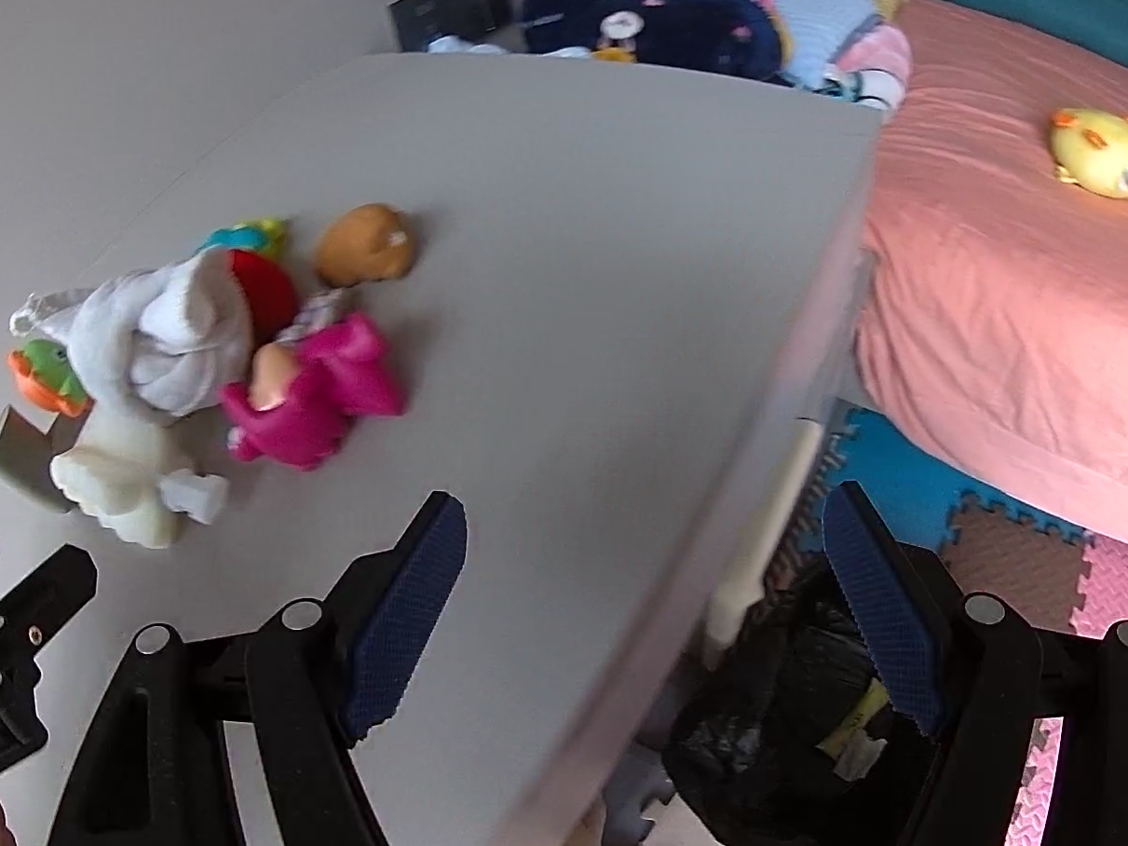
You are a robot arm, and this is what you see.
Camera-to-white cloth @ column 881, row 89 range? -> 76.2 centimeters
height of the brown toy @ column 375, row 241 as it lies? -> 2.9 centimeters
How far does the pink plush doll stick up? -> 3.7 centimeters
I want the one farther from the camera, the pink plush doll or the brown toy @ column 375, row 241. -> the brown toy
